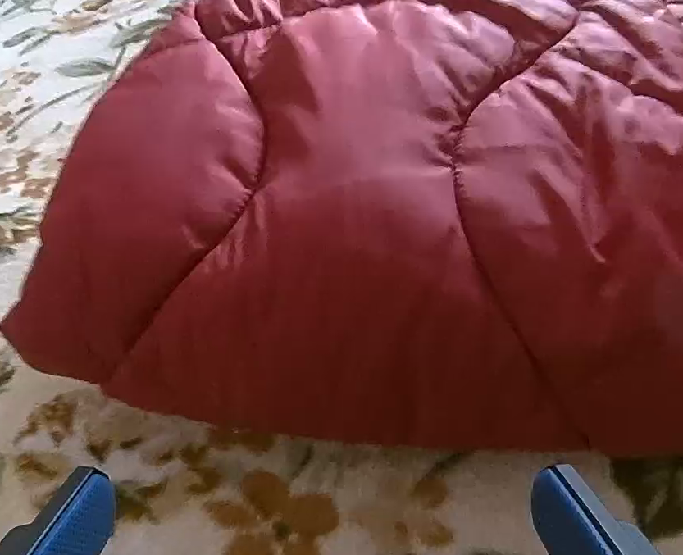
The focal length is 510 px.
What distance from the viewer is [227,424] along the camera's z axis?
170 millimetres

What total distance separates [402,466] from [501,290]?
0.088 m

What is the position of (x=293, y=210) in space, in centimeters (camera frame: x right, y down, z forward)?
(-1.5, -2.1, 15.6)

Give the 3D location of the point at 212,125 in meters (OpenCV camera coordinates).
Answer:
(-0.047, -0.056, 0.177)

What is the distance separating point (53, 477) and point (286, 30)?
9.01 inches

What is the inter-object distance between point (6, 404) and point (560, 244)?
10.29 inches

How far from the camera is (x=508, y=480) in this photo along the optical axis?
0.602 ft

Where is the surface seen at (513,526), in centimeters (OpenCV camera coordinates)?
(6.8, 9.6, 17.2)

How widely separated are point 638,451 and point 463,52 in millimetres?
168

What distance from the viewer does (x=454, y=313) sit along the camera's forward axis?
0.475 ft

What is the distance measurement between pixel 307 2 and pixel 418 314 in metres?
0.179

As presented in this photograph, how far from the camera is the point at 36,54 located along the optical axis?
0.481m

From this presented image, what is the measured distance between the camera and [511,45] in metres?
0.191

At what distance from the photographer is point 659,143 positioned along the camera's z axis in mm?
154

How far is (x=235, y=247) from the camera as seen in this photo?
0.508 feet

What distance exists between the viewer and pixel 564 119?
0.163 metres

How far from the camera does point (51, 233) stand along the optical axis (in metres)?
0.169

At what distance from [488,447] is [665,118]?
0.142m
